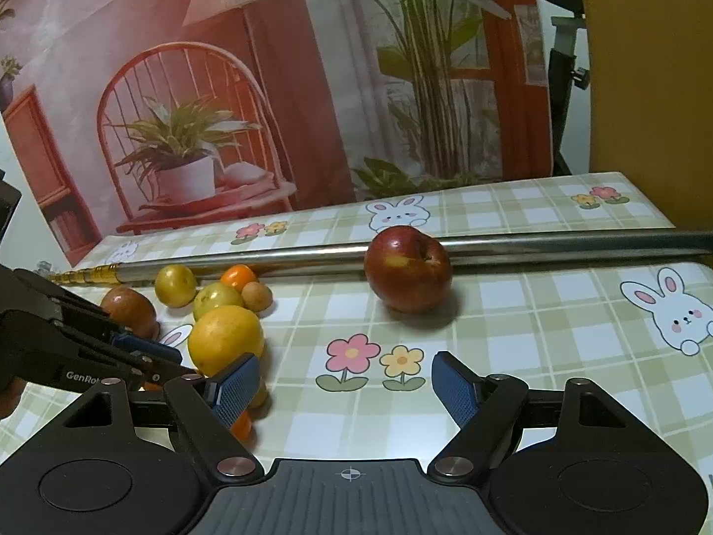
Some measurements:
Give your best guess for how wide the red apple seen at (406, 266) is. 6.9 cm.
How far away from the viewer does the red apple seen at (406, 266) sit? 25.7 cm.
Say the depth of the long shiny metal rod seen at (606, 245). 26.6 cm.
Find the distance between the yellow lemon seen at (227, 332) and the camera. 25.5 cm.
